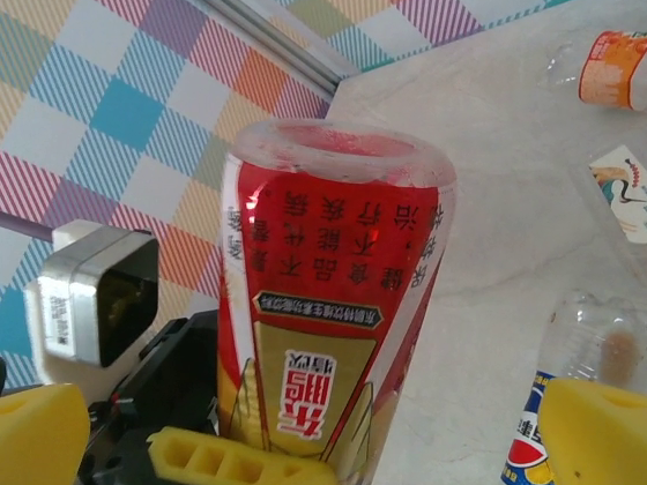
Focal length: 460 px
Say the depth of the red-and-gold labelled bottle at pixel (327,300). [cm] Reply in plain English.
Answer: The depth of the red-and-gold labelled bottle at pixel (327,300) is 12.5cm.
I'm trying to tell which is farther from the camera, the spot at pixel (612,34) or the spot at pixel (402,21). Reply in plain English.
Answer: Between the spot at pixel (612,34) and the spot at pixel (402,21), the more distant from the lens is the spot at pixel (402,21).
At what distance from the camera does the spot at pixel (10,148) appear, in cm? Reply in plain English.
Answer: The distance from the camera to the spot at pixel (10,148) is 60.6cm.
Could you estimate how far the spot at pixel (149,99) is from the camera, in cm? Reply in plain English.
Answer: In camera coordinates, the spot at pixel (149,99) has a depth of 70.6cm.
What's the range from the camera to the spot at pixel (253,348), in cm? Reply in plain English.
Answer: The spot at pixel (253,348) sits 13.6cm from the camera.
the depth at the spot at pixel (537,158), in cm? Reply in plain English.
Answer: The camera is separated from the spot at pixel (537,158) by 44.7cm.
